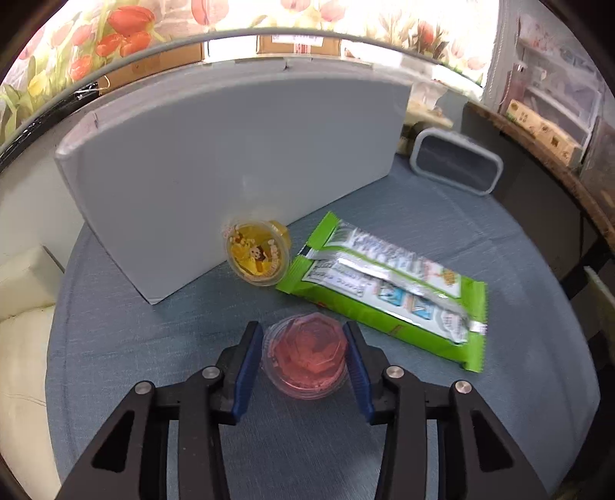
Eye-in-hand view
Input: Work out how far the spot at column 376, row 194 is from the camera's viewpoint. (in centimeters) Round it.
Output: That's 24 cm.
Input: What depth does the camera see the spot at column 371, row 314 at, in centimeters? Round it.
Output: 14 cm or so.
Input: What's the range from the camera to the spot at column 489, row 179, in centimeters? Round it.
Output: Approximately 24 cm.
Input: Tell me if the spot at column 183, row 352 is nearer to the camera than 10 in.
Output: Yes
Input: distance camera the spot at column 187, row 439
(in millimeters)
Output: The spot at column 187, row 439 sits about 47 mm away.
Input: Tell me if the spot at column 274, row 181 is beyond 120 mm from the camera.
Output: Yes
